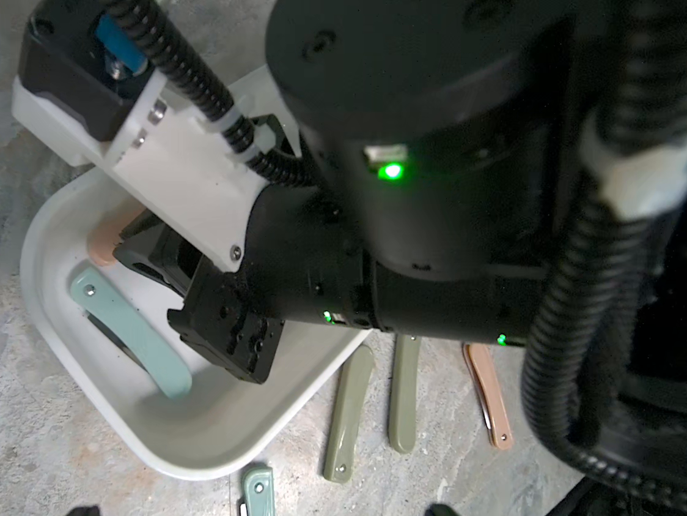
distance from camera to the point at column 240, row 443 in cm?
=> 22.9 centimetres.
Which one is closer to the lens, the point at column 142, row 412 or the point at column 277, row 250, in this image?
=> The point at column 277, row 250.
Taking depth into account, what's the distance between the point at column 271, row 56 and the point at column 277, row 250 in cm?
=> 7.6 centimetres.
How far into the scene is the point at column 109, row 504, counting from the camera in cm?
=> 21.6 centimetres.
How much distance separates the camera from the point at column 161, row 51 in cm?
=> 9.6 centimetres.
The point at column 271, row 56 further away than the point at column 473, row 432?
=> Nope.
